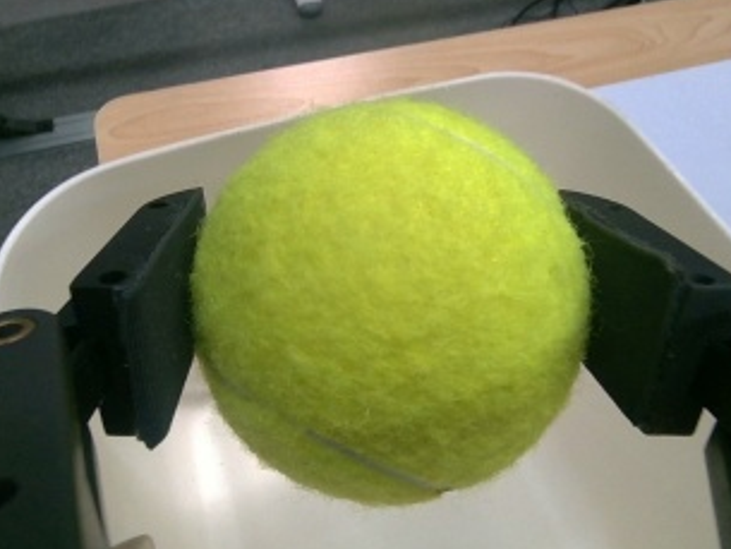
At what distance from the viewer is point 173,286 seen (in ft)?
0.289

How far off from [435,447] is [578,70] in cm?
42.5

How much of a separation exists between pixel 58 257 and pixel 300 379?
96mm

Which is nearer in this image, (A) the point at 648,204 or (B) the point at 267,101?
(A) the point at 648,204

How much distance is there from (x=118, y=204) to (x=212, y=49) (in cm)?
136.0

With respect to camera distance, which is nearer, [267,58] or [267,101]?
[267,101]

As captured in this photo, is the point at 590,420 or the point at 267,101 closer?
the point at 590,420

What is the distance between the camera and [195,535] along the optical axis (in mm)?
220

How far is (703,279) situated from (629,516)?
0.175 metres

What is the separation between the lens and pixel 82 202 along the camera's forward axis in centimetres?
13.6

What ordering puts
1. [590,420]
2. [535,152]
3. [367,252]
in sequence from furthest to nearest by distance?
1. [590,420]
2. [535,152]
3. [367,252]

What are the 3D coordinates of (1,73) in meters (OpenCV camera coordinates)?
(-0.888, -0.491, 1.219)

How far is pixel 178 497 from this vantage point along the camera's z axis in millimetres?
225

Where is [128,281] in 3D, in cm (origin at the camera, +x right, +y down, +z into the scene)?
(-3.5, 0.1, 7.5)

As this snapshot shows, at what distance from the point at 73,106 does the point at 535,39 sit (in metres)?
1.147

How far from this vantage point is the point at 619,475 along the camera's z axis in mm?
213

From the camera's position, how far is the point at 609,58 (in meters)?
0.436

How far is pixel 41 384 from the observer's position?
0.199 ft

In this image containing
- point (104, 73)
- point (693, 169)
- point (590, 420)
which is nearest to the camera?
point (590, 420)

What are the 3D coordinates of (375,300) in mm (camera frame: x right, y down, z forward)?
(1, 4, 75)

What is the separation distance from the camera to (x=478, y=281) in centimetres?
7.6

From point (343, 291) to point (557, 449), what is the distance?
0.202 meters

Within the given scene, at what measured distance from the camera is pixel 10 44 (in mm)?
1267
